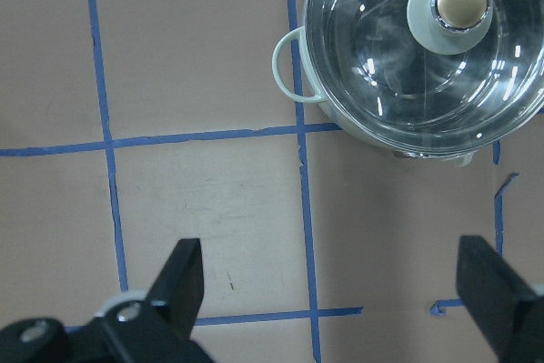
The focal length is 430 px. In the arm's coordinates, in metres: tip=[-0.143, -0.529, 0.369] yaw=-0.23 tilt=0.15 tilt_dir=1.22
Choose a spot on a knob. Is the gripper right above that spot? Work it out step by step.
Knob: at (458, 3)
Where the gripper would land: (310, 159)
Offset right in the picture ≈ 0.109 m
Offset up in the picture ≈ 0.132 m
Picture right, in the arm's axes = (cos(yaw), sin(yaw)) = (cos(-0.23), sin(-0.23)) = (0.974, -0.228)
Picture up, in the arm's axes = (-sin(yaw), cos(yaw)) = (0.228, 0.974)
Move = offset right × picture right + offset up × picture up = 0.109 × (0.974, -0.228) + 0.132 × (0.228, 0.974) = (0.136, 0.104) m
Target = tip + move = (-0.143, -0.529) + (0.136, 0.104) = (-0.007, -0.425) m
Length of the move = √(0.136² + 0.104²) = 0.171 m
Lined up (within 0.02 m)? 0.171 ≥ 0.02, so no
